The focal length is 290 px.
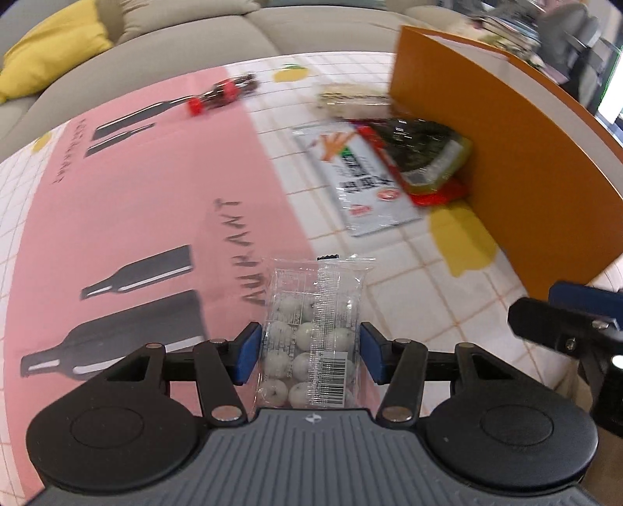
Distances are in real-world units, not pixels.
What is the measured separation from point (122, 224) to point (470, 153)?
30.1 centimetres

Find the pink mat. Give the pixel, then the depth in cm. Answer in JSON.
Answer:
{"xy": [136, 202], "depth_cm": 21.5}

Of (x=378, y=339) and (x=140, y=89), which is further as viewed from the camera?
(x=140, y=89)

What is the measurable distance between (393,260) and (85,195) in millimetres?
293

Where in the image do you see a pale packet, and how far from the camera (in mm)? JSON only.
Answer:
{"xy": [350, 99], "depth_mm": 272}

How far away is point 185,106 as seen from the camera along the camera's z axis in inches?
11.98

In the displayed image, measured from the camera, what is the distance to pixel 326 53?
42.8 centimetres

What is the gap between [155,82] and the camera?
0.37 meters

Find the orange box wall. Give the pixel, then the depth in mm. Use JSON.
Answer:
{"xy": [506, 155], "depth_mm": 176}

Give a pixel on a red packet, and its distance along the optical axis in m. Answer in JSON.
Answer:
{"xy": [440, 194], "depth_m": 0.227}

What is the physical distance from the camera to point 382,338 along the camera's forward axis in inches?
4.78

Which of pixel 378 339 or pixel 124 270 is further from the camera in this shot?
pixel 124 270

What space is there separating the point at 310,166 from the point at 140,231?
0.505ft

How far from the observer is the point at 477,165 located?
209 millimetres

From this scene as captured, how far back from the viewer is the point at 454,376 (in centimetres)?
8.7

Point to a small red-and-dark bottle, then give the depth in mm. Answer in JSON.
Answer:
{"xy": [224, 93], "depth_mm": 288}

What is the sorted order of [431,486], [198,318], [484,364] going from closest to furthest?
[431,486] → [484,364] → [198,318]

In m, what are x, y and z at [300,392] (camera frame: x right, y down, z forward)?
(-0.006, 0.062, 0.126)

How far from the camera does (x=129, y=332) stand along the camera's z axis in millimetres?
157

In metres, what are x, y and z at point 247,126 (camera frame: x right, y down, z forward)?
(-0.069, -0.140, 0.277)

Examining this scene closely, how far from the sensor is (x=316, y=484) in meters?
0.04

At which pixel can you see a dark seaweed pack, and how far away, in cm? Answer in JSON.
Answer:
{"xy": [424, 152], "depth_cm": 22.8}

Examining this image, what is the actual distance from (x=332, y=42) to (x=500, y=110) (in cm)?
48.0
